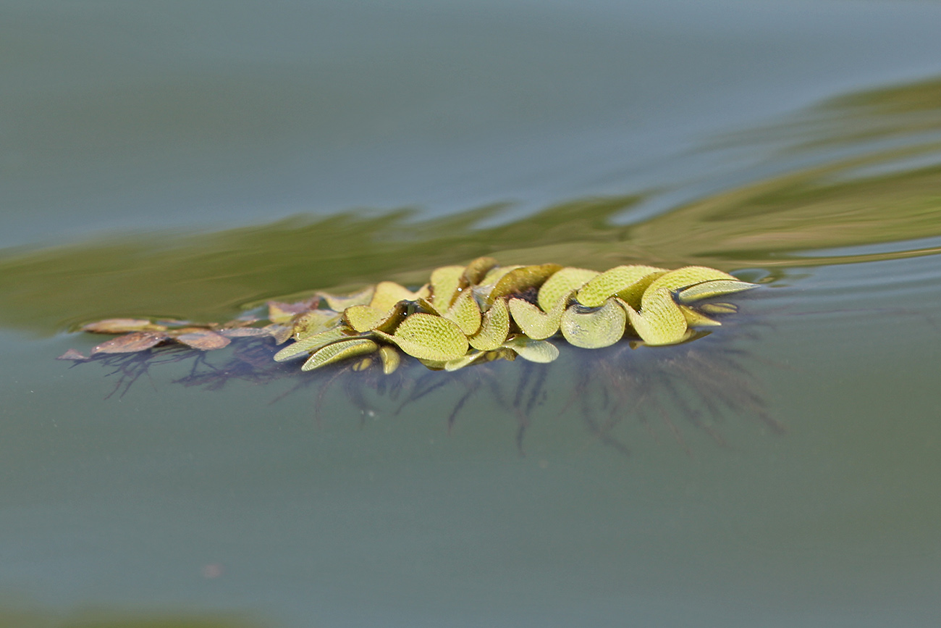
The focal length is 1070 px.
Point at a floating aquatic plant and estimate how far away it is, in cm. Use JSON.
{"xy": [466, 318], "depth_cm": 19.7}
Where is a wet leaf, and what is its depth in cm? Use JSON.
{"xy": [617, 285], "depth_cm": 19.8}
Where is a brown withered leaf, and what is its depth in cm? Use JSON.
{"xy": [122, 326], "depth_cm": 22.2}
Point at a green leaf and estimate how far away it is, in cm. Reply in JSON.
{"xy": [339, 352], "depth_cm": 19.2}
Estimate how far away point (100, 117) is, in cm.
28.4
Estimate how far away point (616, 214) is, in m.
0.28
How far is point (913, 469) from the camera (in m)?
0.16
